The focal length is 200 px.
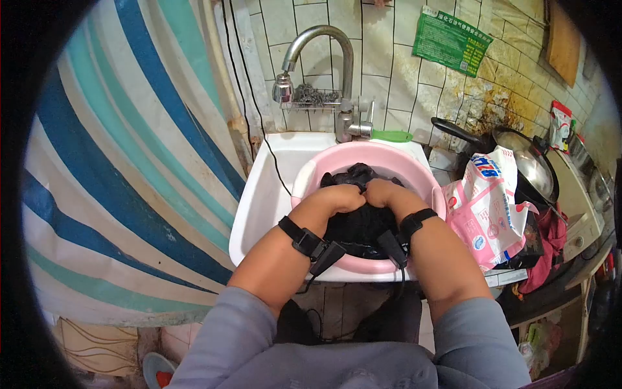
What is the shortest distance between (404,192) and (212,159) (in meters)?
0.394

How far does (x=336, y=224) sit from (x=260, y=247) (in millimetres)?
181

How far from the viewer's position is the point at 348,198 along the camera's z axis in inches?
13.71

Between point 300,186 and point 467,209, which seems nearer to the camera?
point 467,209

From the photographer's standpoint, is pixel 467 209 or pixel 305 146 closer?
pixel 467 209

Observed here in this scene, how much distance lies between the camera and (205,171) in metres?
0.342

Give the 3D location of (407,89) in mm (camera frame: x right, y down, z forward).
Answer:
(208, -292, 425)

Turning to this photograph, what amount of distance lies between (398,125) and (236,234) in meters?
0.516

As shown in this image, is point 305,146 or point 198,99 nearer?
point 198,99

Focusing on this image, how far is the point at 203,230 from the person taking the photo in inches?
12.97

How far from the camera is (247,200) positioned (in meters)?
0.439

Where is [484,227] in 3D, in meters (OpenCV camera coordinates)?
(0.320, 0.048, 0.308)

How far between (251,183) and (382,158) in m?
0.343

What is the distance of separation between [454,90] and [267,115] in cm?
54.8

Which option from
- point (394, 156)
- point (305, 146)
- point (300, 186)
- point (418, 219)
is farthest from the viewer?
point (305, 146)

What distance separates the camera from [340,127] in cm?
50.1

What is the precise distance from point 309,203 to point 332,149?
235 mm

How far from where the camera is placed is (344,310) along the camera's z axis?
1.015m

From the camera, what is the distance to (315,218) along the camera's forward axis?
0.309 metres

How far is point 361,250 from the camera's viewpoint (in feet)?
1.376

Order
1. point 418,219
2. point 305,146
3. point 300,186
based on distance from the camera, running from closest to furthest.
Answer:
point 418,219 < point 300,186 < point 305,146

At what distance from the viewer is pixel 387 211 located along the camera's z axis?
1.320 ft

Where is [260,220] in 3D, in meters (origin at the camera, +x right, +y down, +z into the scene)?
(-0.169, 0.044, 0.490)
